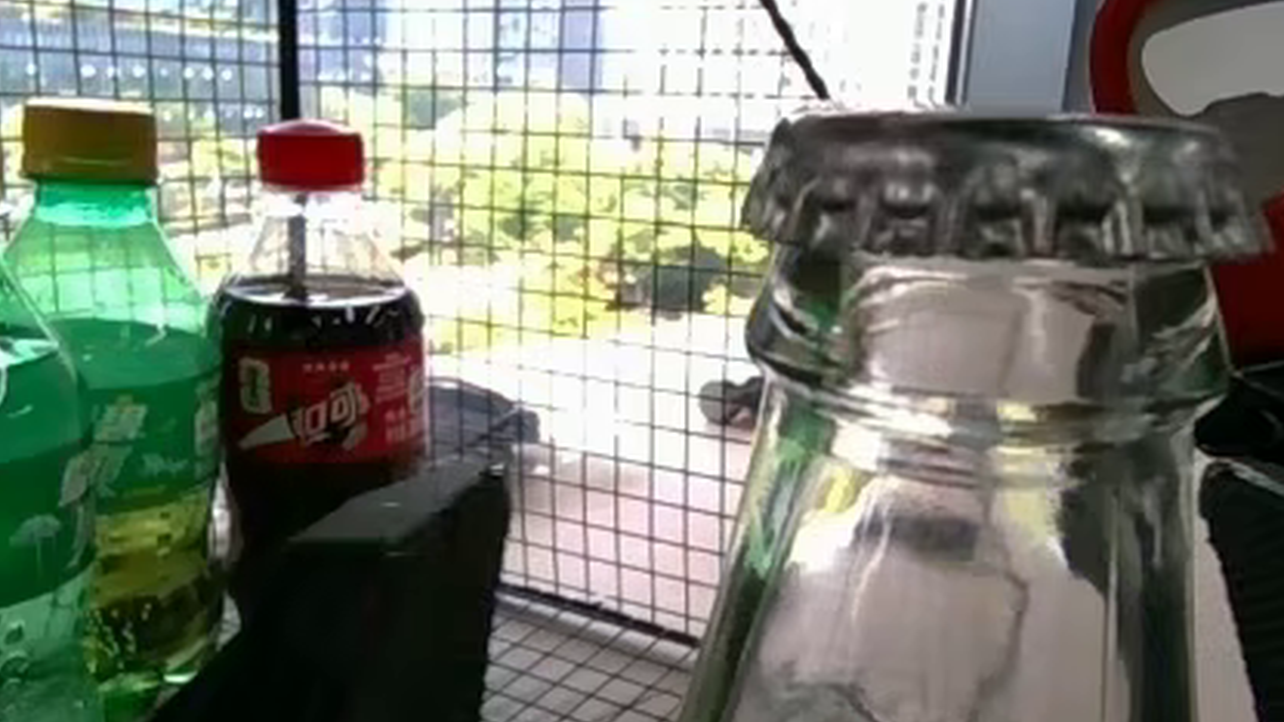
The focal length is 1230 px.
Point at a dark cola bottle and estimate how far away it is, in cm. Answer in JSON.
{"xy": [322, 313], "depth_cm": 33.3}
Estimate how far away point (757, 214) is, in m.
0.095
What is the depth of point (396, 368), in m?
0.346
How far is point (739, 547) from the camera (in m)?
0.099
